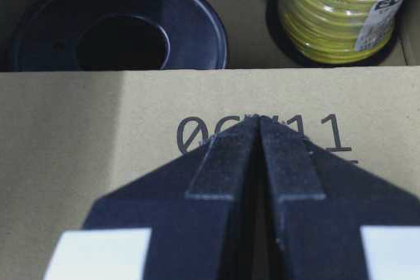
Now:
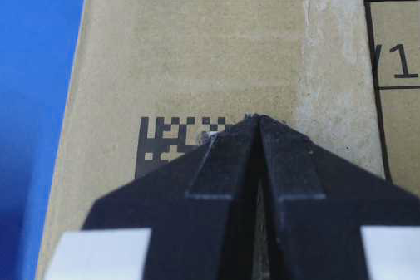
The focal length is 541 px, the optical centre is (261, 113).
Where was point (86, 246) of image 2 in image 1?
on the gripper
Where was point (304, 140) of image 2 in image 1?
on the gripper
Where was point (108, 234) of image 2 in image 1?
on the gripper
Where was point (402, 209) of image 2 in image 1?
on the gripper
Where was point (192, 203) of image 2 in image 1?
on the gripper
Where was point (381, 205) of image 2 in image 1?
on the gripper
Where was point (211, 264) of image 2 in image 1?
on the gripper
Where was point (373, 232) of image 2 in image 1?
on the gripper
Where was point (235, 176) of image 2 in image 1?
on the gripper
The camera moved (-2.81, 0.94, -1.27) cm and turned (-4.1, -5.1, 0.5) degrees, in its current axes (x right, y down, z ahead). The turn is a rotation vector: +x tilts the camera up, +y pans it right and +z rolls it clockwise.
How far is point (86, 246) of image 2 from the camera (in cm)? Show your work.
Same point in image 1: it moves with the camera, so can't triangulate
Depth ~ 8.1 cm
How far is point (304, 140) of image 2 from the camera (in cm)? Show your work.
Same point in image 1: it moves with the camera, so can't triangulate
Depth ~ 13.2 cm
